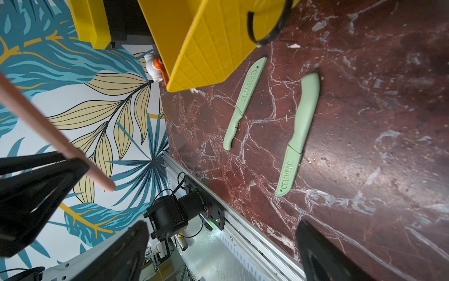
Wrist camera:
1. Are you pointing at the stowed green knife @ (255,71) closely enough that the miss is under 5 centimetres? True or false?
False
2. Going 40 centimetres along the direction the fingers point: short of the stowed green knife @ (255,71) still? True or false?
False
